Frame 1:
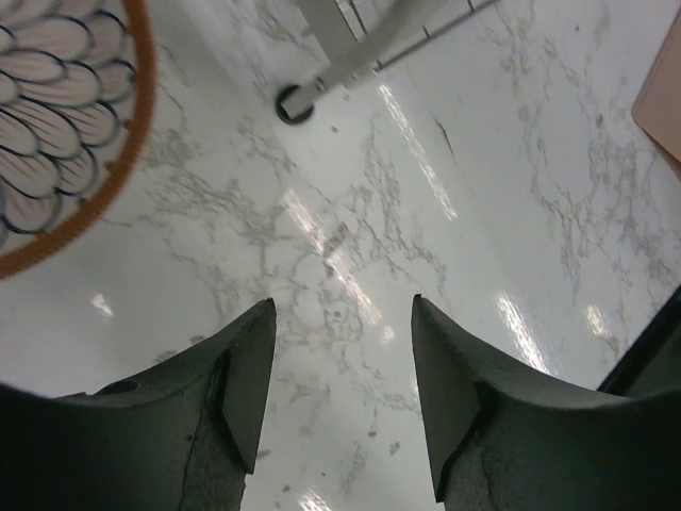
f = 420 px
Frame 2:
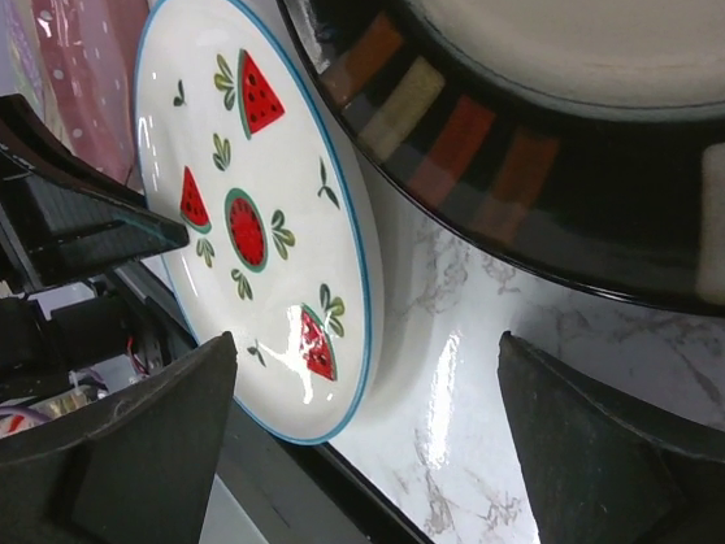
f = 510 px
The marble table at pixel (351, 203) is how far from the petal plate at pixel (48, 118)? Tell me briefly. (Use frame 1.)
Close to 17.1 cm.
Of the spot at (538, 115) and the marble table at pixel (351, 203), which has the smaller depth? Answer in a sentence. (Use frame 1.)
The marble table at pixel (351, 203) is nearer the lens.
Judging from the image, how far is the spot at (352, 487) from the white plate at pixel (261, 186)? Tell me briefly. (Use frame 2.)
Somewhere around 15.8 cm.
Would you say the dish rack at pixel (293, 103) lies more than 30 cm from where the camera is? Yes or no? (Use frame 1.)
No.
